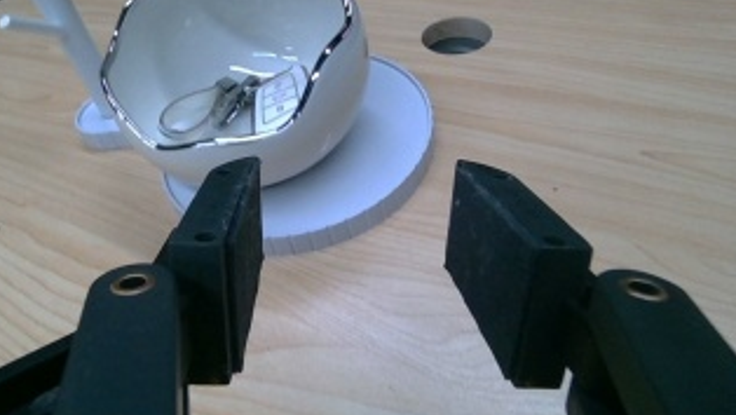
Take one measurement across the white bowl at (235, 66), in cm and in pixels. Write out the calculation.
Physical span ≈ 13.6 cm
Opposite edges: (104, 63), (366, 63)
Span in the image = 366 - 104 = 262 px
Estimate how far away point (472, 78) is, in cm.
33.6
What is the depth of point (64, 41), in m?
0.320
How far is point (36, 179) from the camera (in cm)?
35.3
